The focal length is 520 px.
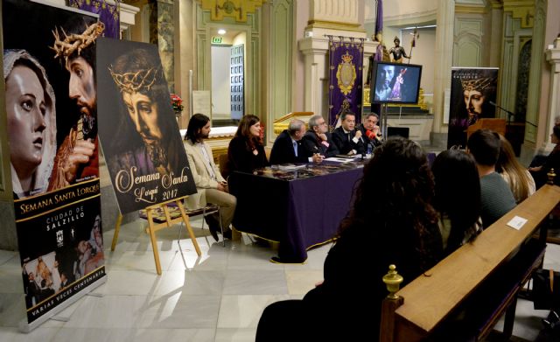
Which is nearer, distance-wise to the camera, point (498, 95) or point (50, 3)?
point (50, 3)

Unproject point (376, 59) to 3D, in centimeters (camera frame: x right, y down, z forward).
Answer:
(174, -201, 932)

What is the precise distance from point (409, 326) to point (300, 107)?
7.35 m

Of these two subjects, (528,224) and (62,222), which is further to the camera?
(62,222)

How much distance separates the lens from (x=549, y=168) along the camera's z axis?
482cm

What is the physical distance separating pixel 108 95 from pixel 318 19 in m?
5.32

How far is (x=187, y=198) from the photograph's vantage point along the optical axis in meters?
4.75

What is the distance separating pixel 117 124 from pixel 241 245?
173 cm

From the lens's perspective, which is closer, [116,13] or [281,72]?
[116,13]

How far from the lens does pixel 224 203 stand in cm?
477

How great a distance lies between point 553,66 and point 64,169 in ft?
28.8

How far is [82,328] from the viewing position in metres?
3.11

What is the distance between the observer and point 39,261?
3.08 metres

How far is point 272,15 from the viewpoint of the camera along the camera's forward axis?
33.7 ft

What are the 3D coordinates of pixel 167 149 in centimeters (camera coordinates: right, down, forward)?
(-88, -17, 406)

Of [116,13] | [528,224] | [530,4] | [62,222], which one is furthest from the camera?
[530,4]

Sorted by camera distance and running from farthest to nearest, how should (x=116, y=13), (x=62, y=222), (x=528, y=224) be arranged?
1. (x=116, y=13)
2. (x=62, y=222)
3. (x=528, y=224)

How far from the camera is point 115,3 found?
16.2 ft

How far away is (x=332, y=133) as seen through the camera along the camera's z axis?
6.29m

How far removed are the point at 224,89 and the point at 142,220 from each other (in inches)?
364

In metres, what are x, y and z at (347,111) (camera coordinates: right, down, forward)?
(1.13, -0.99, 8.61)

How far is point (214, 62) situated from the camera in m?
14.1

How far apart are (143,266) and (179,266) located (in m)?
0.29
